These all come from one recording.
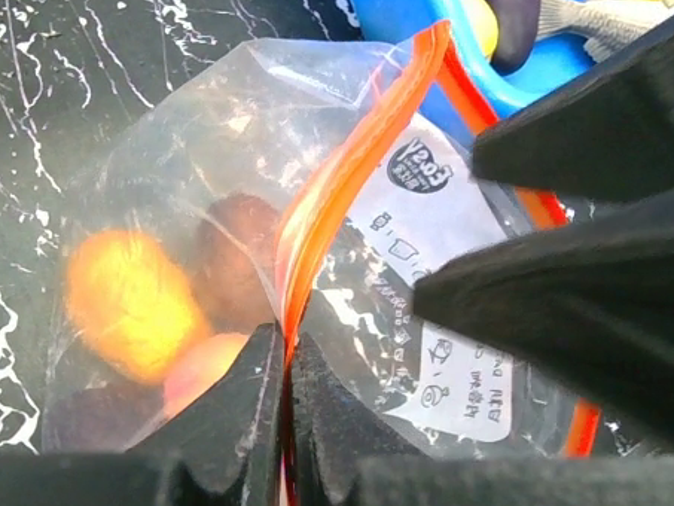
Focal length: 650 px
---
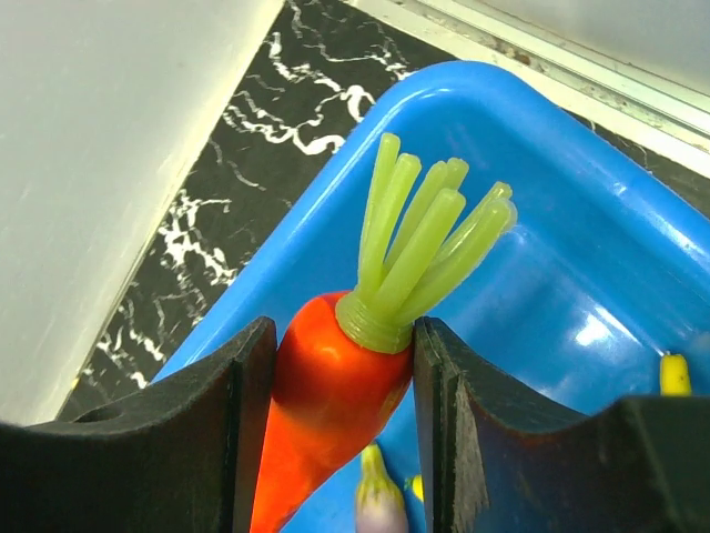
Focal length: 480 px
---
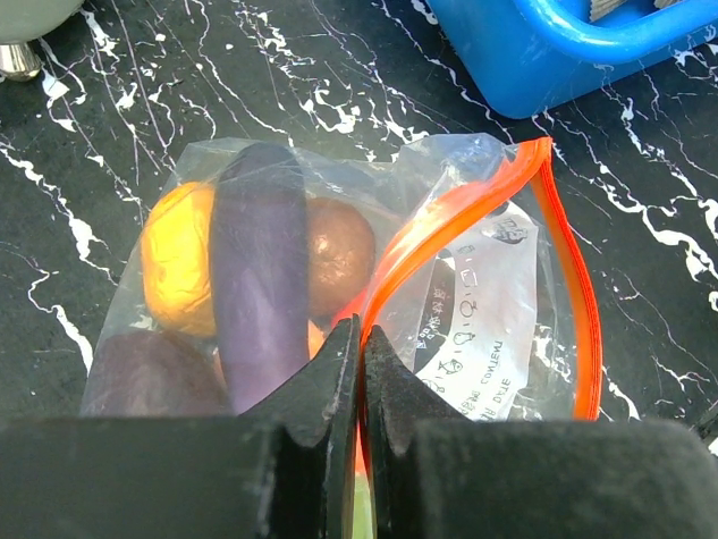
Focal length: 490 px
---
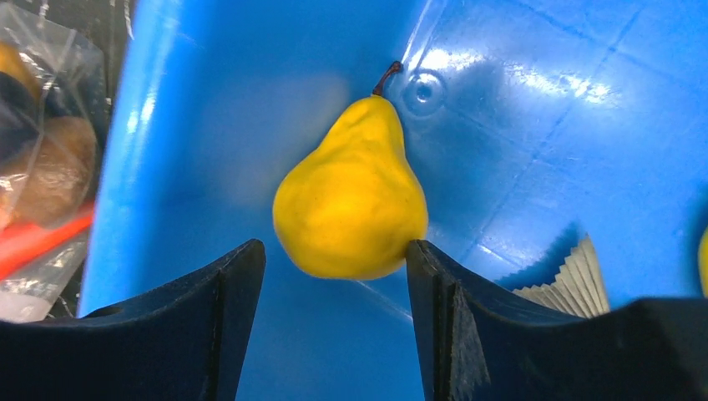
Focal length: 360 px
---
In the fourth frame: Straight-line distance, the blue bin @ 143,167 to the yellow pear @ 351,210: 7.0 cm.
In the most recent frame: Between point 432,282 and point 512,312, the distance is 3.4 cm.
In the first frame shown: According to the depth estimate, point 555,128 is 17.9 cm from the camera.
